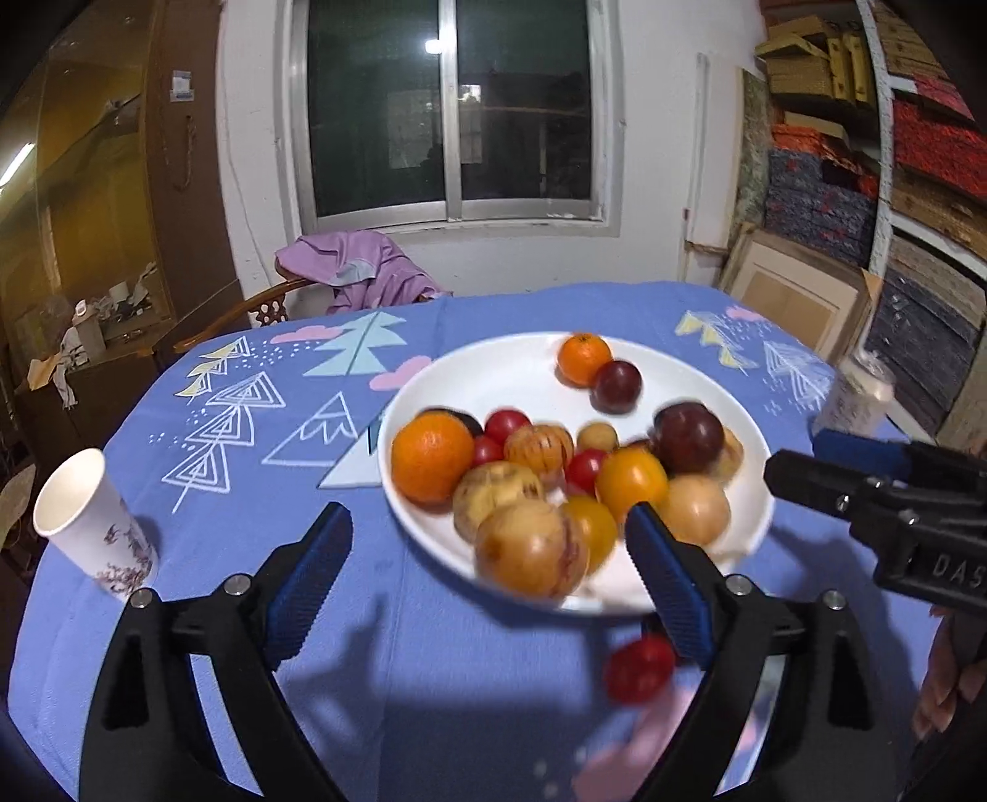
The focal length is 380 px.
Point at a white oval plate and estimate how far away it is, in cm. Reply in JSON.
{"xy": [485, 377], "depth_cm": 30.9}
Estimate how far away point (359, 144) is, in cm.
106.4
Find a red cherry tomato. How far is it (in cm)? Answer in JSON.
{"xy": [639, 669], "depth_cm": 11.5}
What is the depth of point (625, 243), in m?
1.253
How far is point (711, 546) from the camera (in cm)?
16.4
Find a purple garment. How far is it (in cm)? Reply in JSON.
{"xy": [371, 274], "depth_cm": 88.7}
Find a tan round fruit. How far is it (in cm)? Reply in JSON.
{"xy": [491, 485], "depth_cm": 17.5}
